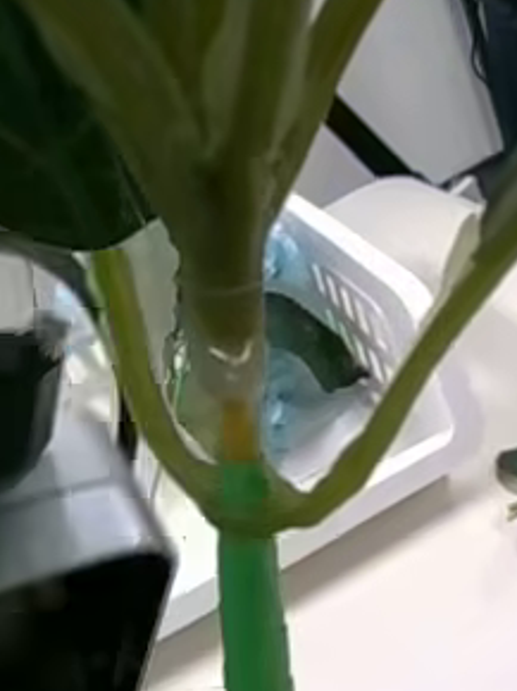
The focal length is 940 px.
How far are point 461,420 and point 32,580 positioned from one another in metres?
0.463

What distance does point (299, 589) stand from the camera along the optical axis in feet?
1.771

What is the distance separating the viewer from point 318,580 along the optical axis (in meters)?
0.542

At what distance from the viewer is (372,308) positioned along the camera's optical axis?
0.582 metres

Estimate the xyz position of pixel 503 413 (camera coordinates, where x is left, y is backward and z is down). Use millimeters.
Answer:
(-156, -598, 44)

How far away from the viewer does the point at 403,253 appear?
0.819m

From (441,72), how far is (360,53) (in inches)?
9.70

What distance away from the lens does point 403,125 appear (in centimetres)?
252.1

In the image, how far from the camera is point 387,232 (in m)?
0.861

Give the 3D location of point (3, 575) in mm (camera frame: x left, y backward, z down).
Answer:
(25, -91, 23)

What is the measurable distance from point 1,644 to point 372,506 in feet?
1.474

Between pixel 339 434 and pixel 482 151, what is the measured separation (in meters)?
2.171

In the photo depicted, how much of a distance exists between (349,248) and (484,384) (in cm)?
13.4

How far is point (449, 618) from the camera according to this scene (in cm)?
48.3

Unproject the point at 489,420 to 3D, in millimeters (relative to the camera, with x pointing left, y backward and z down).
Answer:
(-147, -596, 48)

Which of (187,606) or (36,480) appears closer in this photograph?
(36,480)

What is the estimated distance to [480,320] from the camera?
0.692 meters

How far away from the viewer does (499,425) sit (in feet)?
1.939

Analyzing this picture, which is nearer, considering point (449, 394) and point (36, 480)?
point (36, 480)

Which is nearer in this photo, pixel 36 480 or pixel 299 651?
pixel 36 480

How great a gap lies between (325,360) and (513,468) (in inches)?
6.28
